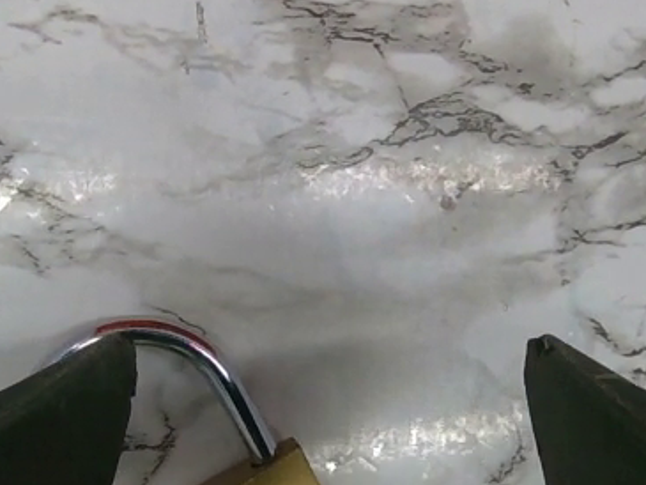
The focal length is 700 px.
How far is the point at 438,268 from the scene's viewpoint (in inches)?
7.76

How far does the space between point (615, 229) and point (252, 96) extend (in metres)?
0.118

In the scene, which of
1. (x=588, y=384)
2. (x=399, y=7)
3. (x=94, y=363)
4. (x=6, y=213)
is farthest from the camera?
(x=399, y=7)

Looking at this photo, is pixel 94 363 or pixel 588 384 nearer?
pixel 588 384

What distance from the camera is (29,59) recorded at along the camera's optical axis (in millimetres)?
171

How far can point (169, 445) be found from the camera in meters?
0.179

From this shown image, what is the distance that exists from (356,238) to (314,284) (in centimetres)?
1.7

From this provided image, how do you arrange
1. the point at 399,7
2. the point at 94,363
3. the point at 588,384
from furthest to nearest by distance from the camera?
the point at 399,7, the point at 94,363, the point at 588,384

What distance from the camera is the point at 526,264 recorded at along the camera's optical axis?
8.04 inches

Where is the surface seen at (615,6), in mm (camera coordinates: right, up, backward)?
(90, 73, -212)

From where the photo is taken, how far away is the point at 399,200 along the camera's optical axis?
7.65 inches

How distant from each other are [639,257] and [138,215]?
152 mm

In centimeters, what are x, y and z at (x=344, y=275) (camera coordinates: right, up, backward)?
(0.6, -0.9, -19.0)

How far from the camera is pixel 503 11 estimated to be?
20.2cm

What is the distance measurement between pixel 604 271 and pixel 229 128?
12.2 centimetres

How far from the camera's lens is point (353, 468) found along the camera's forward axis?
0.627 feet

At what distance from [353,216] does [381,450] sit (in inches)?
2.60

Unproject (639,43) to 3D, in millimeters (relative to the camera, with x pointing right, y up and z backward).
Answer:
(100, 63, -214)

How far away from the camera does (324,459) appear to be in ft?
0.620

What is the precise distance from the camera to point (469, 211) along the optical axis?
0.200 metres

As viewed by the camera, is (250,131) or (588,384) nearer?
(588,384)

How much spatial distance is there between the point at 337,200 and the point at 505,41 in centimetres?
7.0

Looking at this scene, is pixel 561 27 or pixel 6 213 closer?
pixel 6 213
